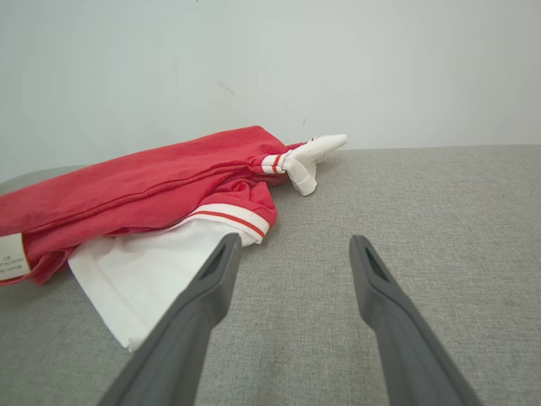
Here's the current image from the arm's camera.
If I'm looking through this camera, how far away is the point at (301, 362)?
15.1 centimeters

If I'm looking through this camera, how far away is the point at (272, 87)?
56.5 centimeters

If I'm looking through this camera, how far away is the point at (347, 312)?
16.9 centimeters

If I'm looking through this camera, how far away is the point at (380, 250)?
20.4 centimeters

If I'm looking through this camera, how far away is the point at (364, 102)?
54.3 centimeters

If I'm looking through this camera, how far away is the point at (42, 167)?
81.3 centimeters

